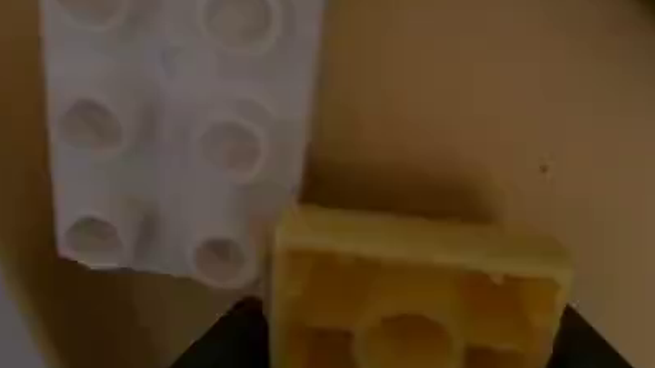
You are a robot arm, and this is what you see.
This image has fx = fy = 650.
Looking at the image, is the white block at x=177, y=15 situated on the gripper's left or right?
left
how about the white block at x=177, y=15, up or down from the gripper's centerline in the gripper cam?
up
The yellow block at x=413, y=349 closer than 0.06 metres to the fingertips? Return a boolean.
true
